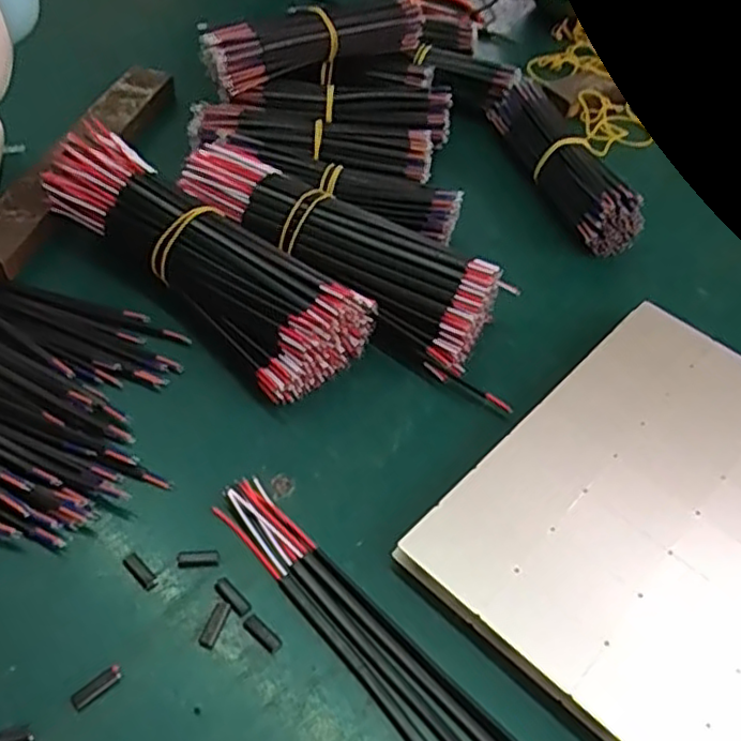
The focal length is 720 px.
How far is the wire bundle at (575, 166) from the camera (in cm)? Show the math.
Edges: (499, 100), (632, 244)
True size ≈ 12.4 cm
Size in the image = √((632 - 499)² + (244 - 100)²) = 196 px
Distance = focal length · true size / size in the image = 720 · 12.4 / 196 = 45.6 cm
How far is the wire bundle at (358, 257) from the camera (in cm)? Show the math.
Edges: (180, 172), (482, 332)
True size ≈ 17.9 cm
Size in the image = √((482 - 180)² + (332 - 172)²) = 342 px
Distance = focal length · true size / size in the image = 720 · 17.9 / 342 = 37.7 cm
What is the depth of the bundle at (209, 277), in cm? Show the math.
Edges: (45, 164), (349, 366)
True size ≈ 17.9 cm
Size in the image = √((349 - 45)² + (366 - 164)²) = 365 px
Distance = focal length · true size / size in the image = 720 · 17.9 / 365 = 35.3 cm
